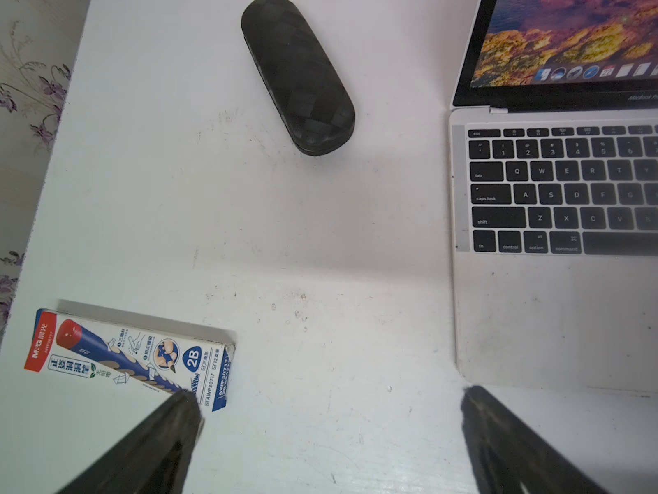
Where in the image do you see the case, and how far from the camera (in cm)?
[297,77], 24.0 cm

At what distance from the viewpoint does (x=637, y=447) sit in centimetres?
19.1

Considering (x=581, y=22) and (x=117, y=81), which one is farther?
(x=117, y=81)

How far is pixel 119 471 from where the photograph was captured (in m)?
0.064

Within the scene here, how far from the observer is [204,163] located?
0.913 ft

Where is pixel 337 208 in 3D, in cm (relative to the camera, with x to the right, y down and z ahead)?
(0.8, -3.2, 25.1)

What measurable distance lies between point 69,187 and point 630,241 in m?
0.515

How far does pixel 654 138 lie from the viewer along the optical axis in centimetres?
21.8

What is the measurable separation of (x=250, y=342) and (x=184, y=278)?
3.36 inches

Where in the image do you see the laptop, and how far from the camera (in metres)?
[581, 325], 0.205 metres

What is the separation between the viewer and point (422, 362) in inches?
8.64

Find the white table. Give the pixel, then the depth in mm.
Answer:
[283, 256], 250 mm

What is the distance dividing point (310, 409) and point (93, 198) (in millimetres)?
292

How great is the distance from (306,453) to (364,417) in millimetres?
53

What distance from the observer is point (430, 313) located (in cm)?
22.5

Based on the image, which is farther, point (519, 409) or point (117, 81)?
point (117, 81)

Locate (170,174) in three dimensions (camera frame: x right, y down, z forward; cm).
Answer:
(-16.1, -6.8, 28.1)

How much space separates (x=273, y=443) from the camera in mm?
224

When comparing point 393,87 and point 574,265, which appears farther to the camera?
point 393,87

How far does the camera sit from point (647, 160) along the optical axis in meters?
0.216
